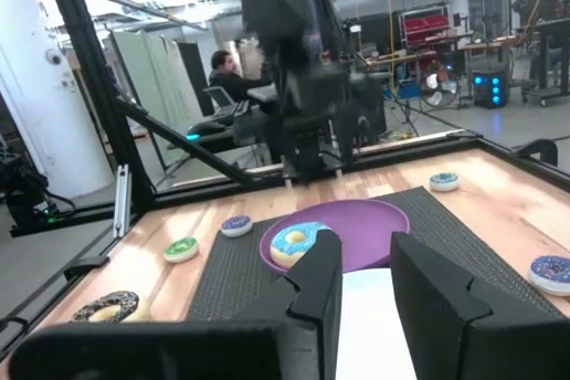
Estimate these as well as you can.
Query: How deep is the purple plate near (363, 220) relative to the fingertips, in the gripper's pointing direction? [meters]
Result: Around 0.384 m forward.
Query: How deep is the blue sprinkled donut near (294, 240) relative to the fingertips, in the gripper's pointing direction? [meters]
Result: Around 0.308 m forward.
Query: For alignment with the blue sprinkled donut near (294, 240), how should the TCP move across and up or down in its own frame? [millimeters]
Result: To center the blue sprinkled donut near (294, 240) on the tool axis, the gripper moves 58 mm to the left and 168 mm down.
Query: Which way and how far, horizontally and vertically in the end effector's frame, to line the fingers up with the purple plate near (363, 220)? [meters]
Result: The alignment correction needed for the purple plate near (363, 220) in the gripper's frame is 0.036 m to the right and 0.177 m down.
